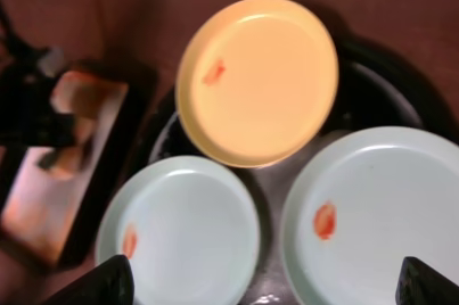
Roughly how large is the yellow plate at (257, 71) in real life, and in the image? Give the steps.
True size ≈ 18.2 cm
Edge pixels: (229, 164), (284, 0)
Apparent size = √((284 − 229)² + (164 − 0)²) = 173 px
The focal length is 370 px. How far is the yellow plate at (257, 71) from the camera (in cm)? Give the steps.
Depth = focal length × true size / apparent size = 370 × 18.2 / 173 = 38.9 cm
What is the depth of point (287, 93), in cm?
39.2
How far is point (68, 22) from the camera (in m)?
0.606
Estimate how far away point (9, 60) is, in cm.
41.2
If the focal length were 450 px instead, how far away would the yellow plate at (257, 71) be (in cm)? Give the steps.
Depth = focal length × true size / apparent size = 450 × 18.2 / 173 = 47.3 cm
